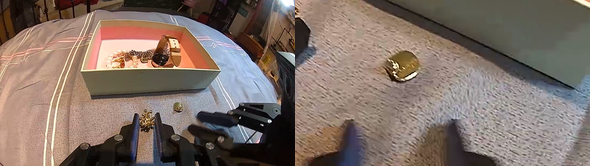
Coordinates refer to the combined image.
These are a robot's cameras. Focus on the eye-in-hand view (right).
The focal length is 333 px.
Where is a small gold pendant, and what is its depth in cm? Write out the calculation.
Pixel: (402, 66)
Edges: (387, 74), (418, 59)
Span in the image = √((418 - 387)² + (74 - 59)²) = 34 px
Physical span ≈ 1.5 cm
Depth = focal length × physical span / span in the image = 333 × 1.5 / 34 = 14.7 cm
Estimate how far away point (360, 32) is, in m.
0.157
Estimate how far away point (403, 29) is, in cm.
15.6
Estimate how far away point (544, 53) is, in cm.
12.7
